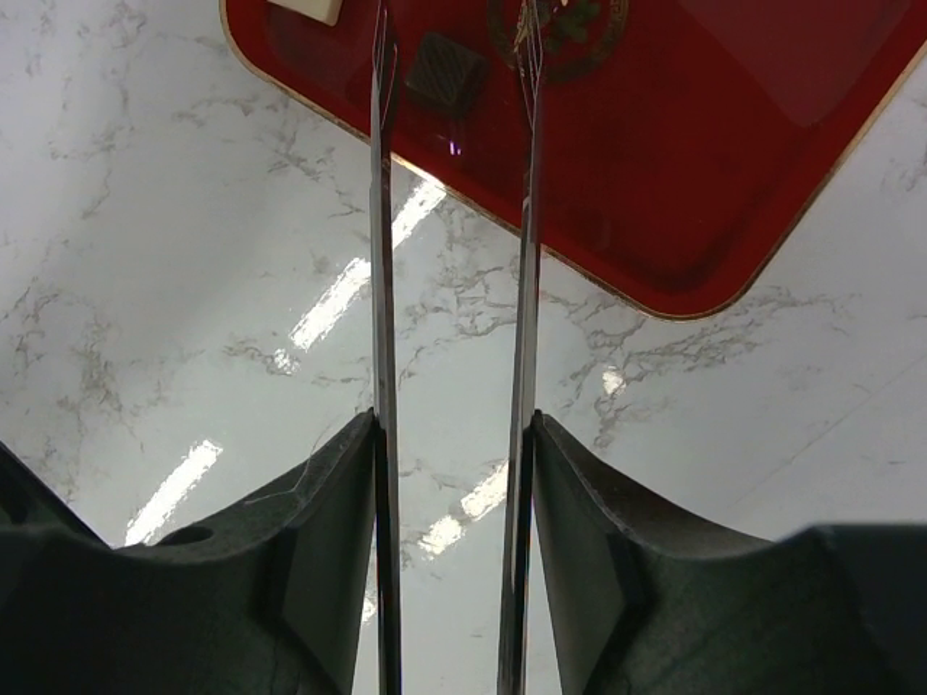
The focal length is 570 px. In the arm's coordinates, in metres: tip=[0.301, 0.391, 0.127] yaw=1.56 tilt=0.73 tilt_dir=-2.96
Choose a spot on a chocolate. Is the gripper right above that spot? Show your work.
Chocolate: at (445, 76)
Going straight down, the gripper lands at: (496, 359)
Gap right in the picture ≈ -0.018 m
Gap up in the picture ≈ 0.115 m
Picture right, in the arm's axes = (cos(yaw), sin(yaw)) = (cos(1.56), sin(1.56)) = (0.011, 1.000)
Picture up, in the arm's axes = (-sin(yaw), cos(yaw)) = (-1.000, 0.011)
Move = gap right × picture right + gap up × picture up = -0.018 × (0.011, 1.000) + 0.115 × (-1.000, 0.011) = (-0.115, -0.017) m
Target = tip + move = (0.301, 0.391) + (-0.115, -0.017) = (0.186, 0.374) m
Distance to move = √((-0.115)² + (-0.017)²) = 0.116 m
Lined up (within 0.02 m)? 0.116 ≥ 0.02, so no
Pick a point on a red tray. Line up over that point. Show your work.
Red tray: at (697, 131)
Going straight down, the gripper lands at: (496, 359)
Gap right in the picture ≈ 0.080 m
Gap up in the picture ≈ 0.094 m
Picture right, in the arm's axes = (cos(yaw), sin(yaw)) = (cos(1.56), sin(1.56)) = (0.011, 1.000)
Picture up, in the arm's axes = (-sin(yaw), cos(yaw)) = (-1.000, 0.011)
Move = gap right × picture right + gap up × picture up = 0.080 × (0.011, 1.000) + 0.094 × (-1.000, 0.011) = (-0.093, 0.081) m
Target = tip + move = (0.301, 0.391) + (-0.093, 0.081) = (0.208, 0.472) m
Distance to move = √((-0.093)² + 0.081²) = 0.123 m
Lined up already (within 0.02 m)? 0.123 ≥ 0.02, so no
